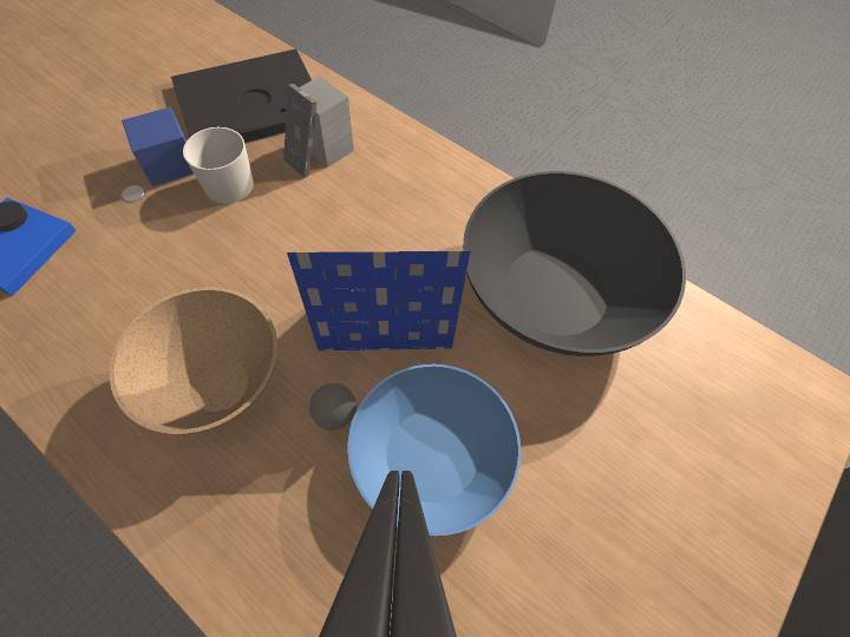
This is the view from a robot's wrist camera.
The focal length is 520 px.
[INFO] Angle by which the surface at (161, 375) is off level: 56°
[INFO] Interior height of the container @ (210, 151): 56 millimeters
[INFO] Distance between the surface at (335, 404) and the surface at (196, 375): 153 millimeters
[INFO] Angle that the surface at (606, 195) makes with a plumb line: 20°
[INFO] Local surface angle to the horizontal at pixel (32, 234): 0°
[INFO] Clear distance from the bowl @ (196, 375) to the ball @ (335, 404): 41 millimeters
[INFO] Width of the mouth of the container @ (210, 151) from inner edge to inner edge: 63 millimeters
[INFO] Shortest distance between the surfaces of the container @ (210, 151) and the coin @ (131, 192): 69 millimeters
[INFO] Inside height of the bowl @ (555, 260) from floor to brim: 67 millimeters
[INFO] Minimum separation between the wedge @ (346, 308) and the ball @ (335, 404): 46 millimeters
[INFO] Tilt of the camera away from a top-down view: 29°
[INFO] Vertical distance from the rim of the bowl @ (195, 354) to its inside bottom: 67 millimeters
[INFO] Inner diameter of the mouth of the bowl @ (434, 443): 143 millimeters
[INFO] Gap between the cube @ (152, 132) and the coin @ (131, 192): 10 millimeters
